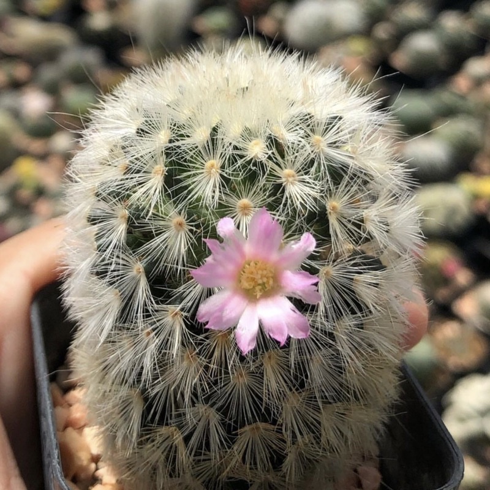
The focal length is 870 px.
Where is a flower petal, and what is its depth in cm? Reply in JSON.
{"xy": [282, 315], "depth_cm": 12.2}
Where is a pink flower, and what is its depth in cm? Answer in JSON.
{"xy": [256, 281], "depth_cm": 12.4}
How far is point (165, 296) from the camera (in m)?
0.133
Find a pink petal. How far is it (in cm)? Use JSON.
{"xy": [263, 236], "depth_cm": 12.3}
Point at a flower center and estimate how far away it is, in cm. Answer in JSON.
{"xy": [256, 278], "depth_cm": 12.4}
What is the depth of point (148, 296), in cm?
13.2
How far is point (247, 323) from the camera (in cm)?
12.2
